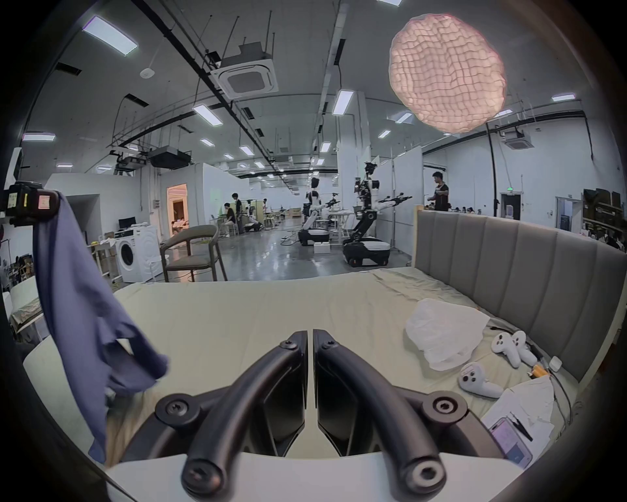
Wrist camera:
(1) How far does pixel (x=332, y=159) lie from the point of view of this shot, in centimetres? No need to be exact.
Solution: 733cm
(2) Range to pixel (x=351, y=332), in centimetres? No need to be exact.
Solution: 54cm
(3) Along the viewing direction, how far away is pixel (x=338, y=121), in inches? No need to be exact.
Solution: 209in
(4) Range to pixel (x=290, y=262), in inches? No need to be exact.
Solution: 120in
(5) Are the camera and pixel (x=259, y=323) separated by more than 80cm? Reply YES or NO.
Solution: NO
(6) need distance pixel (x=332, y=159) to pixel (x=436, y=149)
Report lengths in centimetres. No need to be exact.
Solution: 475cm
